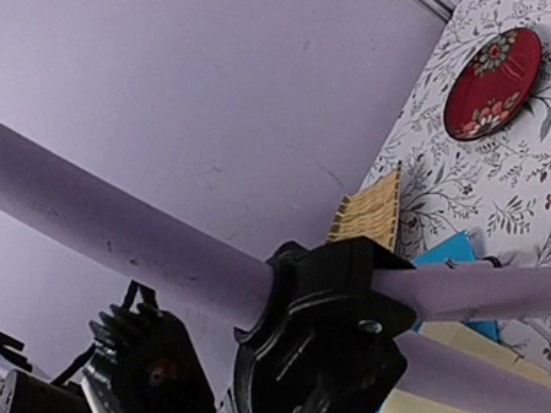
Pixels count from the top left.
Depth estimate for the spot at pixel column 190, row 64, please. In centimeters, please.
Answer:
73.7 cm
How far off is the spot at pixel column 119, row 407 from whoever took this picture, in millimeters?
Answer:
147 mm
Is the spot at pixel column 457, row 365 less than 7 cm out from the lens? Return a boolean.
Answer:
false
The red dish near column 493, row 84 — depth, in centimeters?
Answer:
53.2 cm
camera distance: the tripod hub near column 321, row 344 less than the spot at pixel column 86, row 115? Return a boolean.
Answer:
true
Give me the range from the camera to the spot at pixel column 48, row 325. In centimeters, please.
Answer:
75.7 cm
